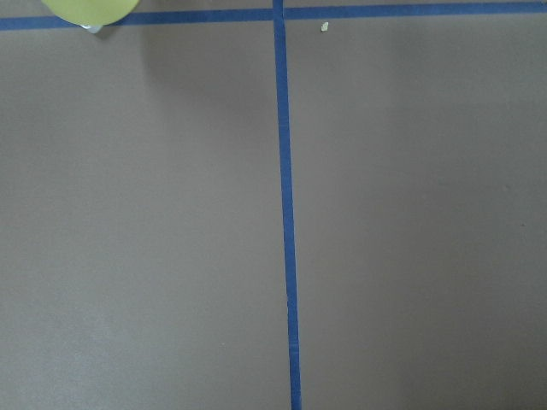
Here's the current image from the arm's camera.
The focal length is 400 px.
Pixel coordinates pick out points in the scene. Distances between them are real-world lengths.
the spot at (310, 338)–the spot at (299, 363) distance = 2.7 cm
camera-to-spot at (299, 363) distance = 38.8 cm
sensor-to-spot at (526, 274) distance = 38.7 cm
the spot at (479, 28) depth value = 35.1 cm
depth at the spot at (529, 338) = 39.8 cm
